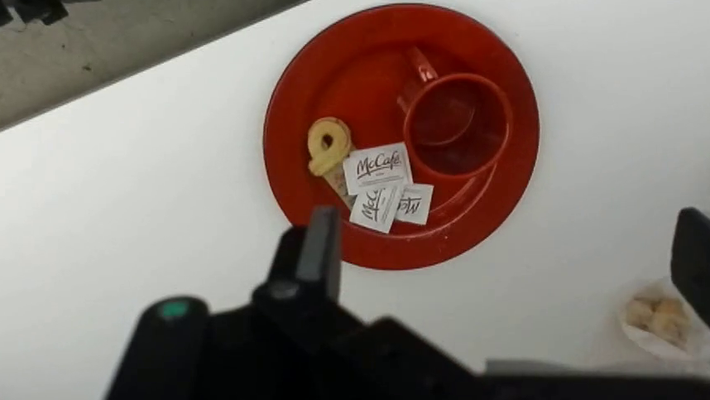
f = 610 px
Q: Give the depth of the plate near (397, 253) relative to the camera.
(A) 35.9 cm
(B) 20.6 cm
(C) 62.5 cm
A: C
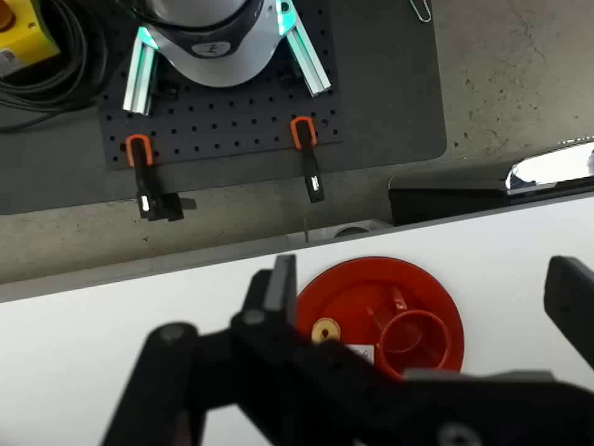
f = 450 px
Q: Give the depth of pixel (124, 292) relative to the camera.
(A) 65.8 cm
(B) 14.0 cm
(C) 30.3 cm
A: A
